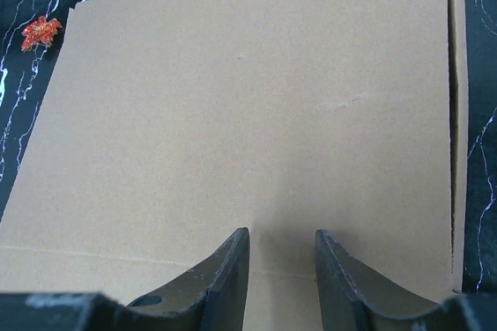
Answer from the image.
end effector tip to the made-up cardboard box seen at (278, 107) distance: 0.070 m.
